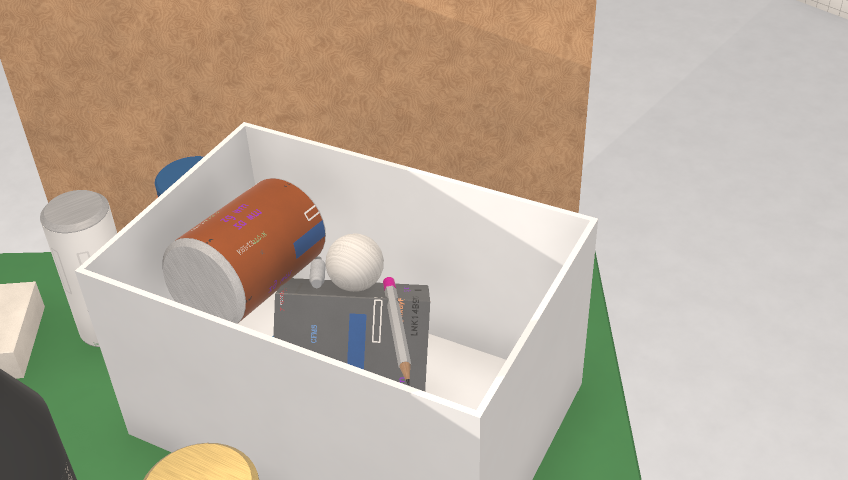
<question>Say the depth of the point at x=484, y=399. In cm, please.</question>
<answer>59</answer>
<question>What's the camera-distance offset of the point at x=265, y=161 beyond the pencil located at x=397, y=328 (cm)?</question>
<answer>13</answer>
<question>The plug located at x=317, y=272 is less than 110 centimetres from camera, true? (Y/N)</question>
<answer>Y</answer>
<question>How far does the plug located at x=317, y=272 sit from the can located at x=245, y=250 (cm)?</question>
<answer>7</answer>
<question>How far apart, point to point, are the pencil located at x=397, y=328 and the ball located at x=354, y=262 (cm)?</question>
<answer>6</answer>
